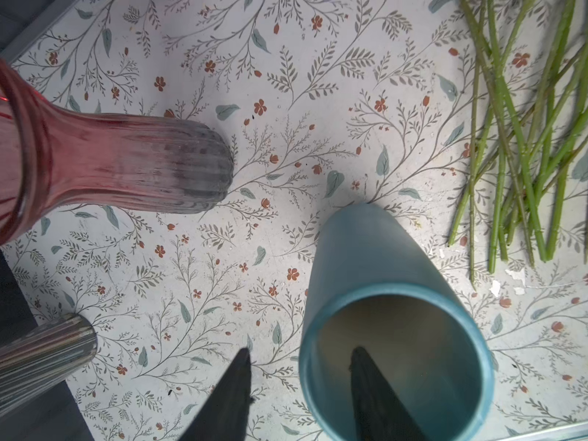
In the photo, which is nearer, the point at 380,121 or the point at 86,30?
the point at 380,121

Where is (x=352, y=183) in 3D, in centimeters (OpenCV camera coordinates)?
(7.0, -4.1, 29.0)

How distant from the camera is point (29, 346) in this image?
0.346 meters

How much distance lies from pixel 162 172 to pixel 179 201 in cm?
4.4

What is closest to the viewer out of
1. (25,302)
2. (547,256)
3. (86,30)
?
(547,256)

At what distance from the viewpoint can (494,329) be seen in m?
0.276

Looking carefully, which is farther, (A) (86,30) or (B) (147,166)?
(A) (86,30)

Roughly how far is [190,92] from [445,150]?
31.3 centimetres

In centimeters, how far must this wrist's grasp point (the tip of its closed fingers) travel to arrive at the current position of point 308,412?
31.5

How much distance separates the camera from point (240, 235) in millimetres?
330

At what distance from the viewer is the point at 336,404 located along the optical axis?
11.0cm

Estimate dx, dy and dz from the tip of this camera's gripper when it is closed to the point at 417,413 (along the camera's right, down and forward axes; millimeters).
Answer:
(51, 28, 11)

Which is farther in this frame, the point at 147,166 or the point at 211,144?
the point at 211,144

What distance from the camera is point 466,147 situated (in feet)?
0.855

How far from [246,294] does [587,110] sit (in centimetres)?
40.8

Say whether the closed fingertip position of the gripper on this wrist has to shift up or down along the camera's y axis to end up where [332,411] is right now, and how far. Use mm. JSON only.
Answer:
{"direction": "down", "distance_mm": 26}

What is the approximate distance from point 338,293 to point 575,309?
13.12 inches

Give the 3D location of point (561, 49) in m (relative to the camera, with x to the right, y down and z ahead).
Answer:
(0.252, -0.151, 0.226)

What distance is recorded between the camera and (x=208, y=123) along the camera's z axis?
1.051ft

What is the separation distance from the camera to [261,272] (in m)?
0.329

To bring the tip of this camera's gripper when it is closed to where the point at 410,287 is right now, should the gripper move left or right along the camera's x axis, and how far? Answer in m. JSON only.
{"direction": "right", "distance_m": 0.039}

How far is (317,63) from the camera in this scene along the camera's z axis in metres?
0.282

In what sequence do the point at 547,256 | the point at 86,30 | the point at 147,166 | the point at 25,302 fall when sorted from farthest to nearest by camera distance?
1. the point at 25,302
2. the point at 86,30
3. the point at 547,256
4. the point at 147,166

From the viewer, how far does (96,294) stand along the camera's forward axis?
39.5 cm

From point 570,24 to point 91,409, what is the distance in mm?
798

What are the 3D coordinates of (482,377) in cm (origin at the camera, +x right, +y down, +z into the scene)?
(6.6, 5.1, 8.5)

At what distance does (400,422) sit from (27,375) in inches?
19.23
